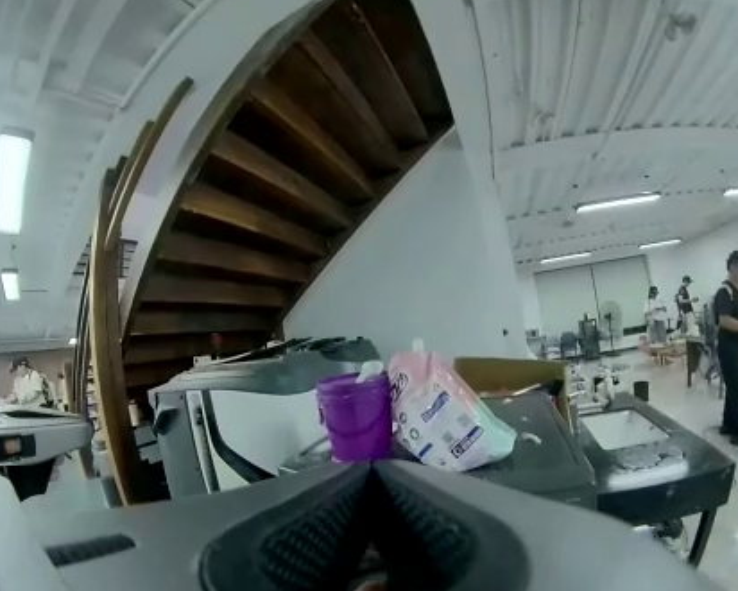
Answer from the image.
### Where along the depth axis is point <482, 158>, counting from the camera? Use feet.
~6.5 feet

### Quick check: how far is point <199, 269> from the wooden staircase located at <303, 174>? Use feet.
~2.7 feet

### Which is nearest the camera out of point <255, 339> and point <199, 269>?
point <199, 269>

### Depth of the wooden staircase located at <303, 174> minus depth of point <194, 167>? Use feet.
~1.9 feet

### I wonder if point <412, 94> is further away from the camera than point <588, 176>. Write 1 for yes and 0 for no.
0

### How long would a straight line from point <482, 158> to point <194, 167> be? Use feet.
~6.5 feet

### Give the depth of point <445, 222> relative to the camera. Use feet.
~6.0 feet

